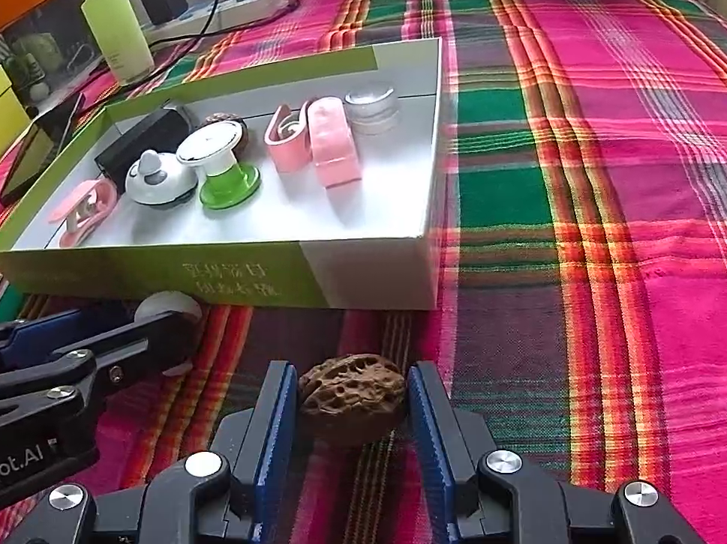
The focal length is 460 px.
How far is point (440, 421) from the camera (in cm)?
9.2
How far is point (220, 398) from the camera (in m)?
0.15
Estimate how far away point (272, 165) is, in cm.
23.6
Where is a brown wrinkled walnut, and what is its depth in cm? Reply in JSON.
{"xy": [352, 398], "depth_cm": 11.3}
